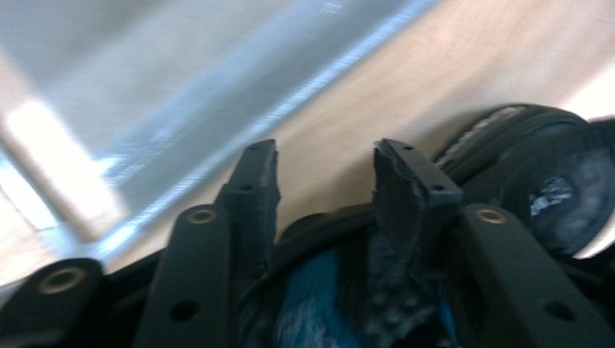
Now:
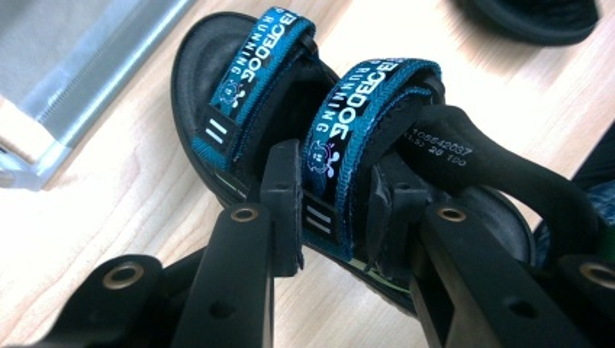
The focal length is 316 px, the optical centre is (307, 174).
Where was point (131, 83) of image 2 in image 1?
hidden
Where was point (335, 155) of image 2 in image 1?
out of view
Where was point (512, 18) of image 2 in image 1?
out of view
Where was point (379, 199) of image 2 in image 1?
on the gripper
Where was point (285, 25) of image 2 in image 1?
out of view
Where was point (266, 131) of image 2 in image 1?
out of view
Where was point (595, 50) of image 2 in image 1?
out of view
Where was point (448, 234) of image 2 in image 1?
on the gripper
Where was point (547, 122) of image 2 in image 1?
out of view
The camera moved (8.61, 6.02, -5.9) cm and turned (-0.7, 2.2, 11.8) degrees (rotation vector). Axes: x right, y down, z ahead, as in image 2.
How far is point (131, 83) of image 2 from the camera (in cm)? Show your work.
Same point in image 1: hidden, so can't triangulate
Depth ~ 21.4 cm
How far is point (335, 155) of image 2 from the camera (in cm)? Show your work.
Same point in image 1: out of view, so can't triangulate
Depth ~ 9.7 cm
